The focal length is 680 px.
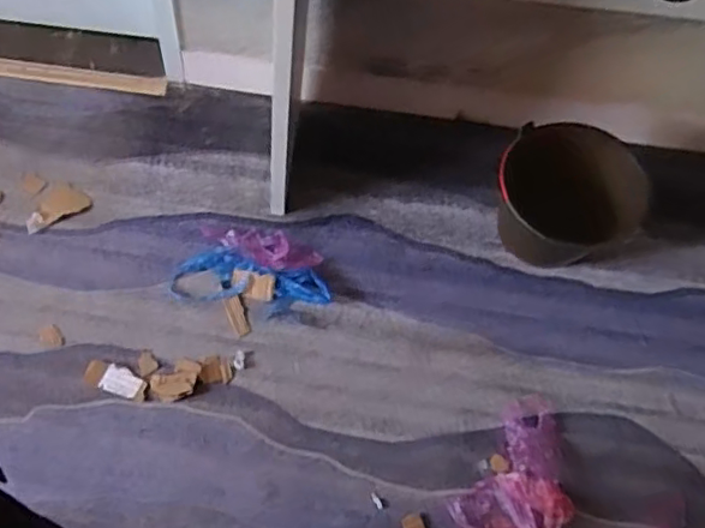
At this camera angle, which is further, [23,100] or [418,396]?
[23,100]

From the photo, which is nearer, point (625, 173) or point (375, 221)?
point (625, 173)

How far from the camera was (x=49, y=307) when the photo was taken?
4.180 feet

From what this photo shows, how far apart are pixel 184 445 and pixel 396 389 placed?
1.353 ft

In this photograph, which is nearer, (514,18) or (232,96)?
(514,18)

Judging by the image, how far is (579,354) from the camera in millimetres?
1357

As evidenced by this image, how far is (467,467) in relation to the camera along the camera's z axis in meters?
1.247

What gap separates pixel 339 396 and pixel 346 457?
0.369ft

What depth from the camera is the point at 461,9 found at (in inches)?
49.38

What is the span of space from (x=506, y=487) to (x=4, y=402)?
3.052ft

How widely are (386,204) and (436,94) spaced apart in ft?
0.901

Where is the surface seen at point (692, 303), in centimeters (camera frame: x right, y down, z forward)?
(64.2, 7.7, 141.1)

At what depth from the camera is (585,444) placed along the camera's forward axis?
1.306m

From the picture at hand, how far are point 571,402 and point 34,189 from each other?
45.51 inches

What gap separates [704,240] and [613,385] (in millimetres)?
371

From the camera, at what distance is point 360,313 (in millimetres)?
1350

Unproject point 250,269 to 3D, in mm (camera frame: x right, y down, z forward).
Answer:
(-207, 11, 1343)

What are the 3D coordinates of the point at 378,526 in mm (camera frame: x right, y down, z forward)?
(43, 463, 1201)

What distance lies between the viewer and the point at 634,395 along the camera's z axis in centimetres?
134.3

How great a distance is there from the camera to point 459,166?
5.193 feet

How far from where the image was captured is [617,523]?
125.4cm
